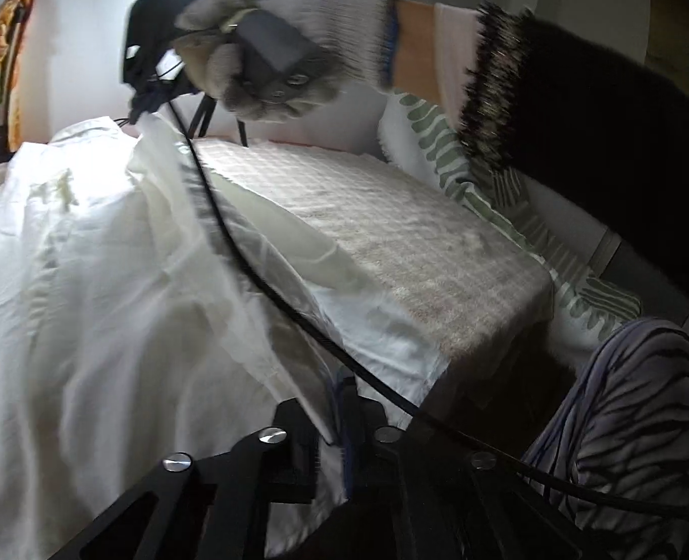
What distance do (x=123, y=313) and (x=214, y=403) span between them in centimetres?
6.9

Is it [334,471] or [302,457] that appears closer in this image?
[302,457]

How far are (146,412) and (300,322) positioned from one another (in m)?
0.08

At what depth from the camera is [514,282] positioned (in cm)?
37.7

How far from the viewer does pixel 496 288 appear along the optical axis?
331 mm

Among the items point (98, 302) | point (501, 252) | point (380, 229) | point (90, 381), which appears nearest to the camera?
point (90, 381)

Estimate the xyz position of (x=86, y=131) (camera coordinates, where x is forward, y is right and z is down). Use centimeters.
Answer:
(32.2, -39.6, -24.0)

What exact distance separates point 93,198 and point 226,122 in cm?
46.0

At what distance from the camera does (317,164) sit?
55.7 centimetres

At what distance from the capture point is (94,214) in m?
0.19

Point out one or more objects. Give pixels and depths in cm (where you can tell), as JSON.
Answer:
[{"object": "black cable", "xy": [245, 261]}, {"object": "green-striped cloth", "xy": [462, 171], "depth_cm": 71.7}, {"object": "shirt", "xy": [82, 312], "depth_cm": 12.2}]

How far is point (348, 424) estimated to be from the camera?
0.08 m

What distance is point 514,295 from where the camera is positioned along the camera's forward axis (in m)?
0.34

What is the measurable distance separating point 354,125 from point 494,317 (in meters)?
0.70

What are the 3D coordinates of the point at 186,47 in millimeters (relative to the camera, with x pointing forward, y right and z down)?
(139, -97, -149)

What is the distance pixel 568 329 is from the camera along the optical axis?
0.51 m

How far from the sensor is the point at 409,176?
2.509 feet

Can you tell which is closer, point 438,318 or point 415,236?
point 438,318
